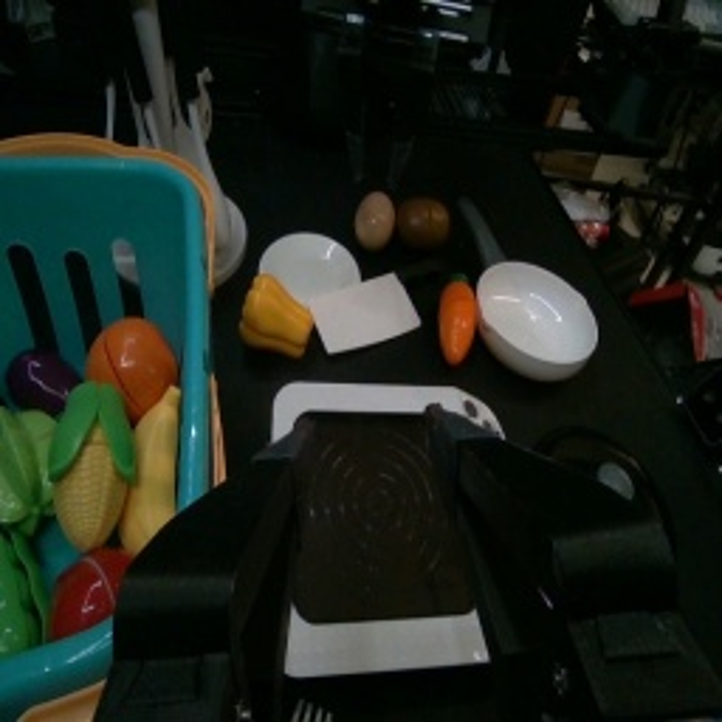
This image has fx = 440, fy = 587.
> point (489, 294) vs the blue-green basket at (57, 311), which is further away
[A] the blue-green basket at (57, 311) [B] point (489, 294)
B
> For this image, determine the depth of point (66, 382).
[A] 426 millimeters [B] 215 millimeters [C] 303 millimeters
C
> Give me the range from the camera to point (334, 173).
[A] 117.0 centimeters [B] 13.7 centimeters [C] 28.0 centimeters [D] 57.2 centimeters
D
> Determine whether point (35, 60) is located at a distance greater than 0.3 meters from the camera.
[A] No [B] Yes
B
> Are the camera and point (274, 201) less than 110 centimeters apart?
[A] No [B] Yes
B
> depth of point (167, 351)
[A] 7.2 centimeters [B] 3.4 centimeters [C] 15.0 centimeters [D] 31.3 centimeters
D
